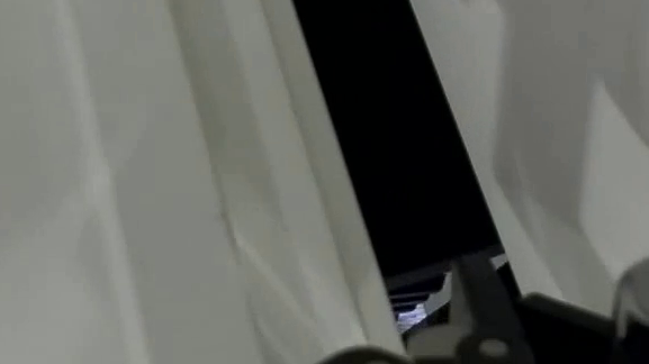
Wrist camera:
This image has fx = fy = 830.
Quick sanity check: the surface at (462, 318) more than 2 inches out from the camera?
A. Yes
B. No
A
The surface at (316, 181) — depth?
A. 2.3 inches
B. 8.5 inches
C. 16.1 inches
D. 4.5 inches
B
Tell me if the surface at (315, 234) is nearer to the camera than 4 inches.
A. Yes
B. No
B
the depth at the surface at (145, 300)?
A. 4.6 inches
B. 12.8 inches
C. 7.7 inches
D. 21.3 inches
C
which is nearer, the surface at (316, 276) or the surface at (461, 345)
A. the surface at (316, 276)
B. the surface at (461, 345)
B
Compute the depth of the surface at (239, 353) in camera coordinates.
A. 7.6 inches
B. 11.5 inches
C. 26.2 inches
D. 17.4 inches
A
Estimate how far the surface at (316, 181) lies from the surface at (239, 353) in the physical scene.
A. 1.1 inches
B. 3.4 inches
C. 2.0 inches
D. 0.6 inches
C
